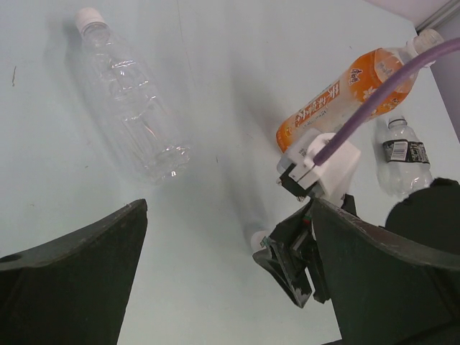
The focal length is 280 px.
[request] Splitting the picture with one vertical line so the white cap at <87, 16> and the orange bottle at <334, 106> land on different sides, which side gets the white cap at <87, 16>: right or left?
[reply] left
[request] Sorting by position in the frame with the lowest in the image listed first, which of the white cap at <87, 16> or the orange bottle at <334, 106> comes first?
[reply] the orange bottle
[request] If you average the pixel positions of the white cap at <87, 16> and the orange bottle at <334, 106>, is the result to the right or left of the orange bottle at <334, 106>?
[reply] left
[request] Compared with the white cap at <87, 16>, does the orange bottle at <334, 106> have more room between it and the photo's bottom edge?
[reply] no
